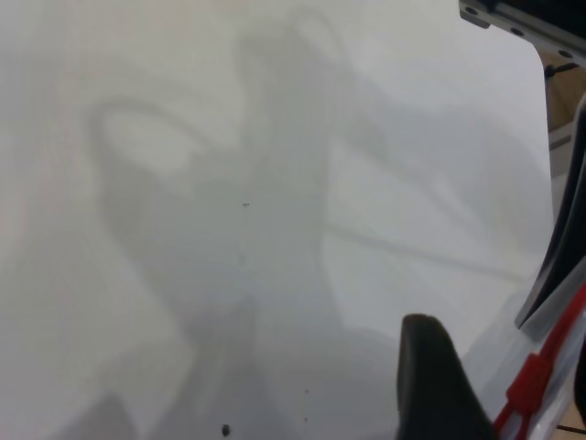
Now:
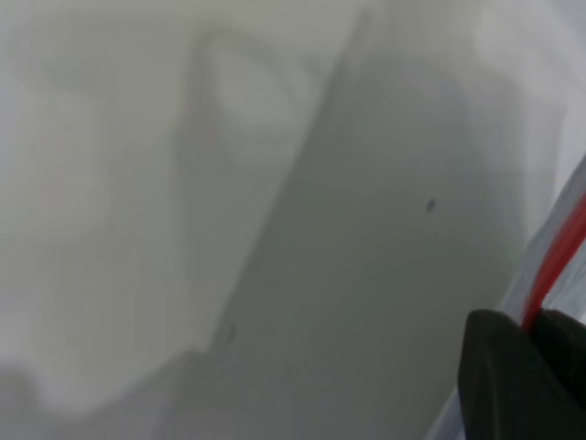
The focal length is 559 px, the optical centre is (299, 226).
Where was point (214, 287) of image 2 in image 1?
out of view
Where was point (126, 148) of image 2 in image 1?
out of view
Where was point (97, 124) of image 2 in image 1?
out of view
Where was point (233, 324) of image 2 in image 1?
out of view
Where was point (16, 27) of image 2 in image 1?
out of view
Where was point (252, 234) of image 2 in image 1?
out of view
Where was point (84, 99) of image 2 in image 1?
out of view
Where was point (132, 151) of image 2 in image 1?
out of view
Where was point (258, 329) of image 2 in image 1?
out of view
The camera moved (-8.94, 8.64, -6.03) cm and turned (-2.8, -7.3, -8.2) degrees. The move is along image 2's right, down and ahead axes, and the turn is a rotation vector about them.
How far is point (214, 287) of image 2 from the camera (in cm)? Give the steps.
Same point in image 1: out of view, so can't triangulate
Depth by eye: about 21.5 cm
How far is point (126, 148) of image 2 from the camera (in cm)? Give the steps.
Same point in image 1: out of view, so can't triangulate
Depth by eye: about 20.6 cm
